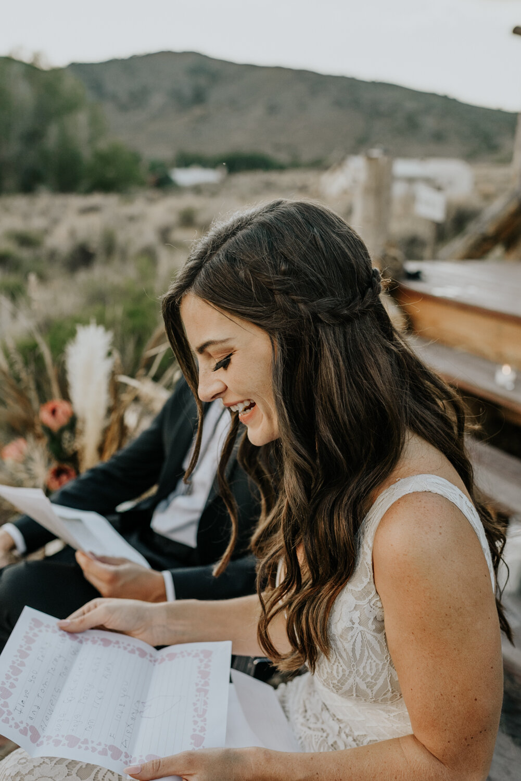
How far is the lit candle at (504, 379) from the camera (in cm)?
306.6
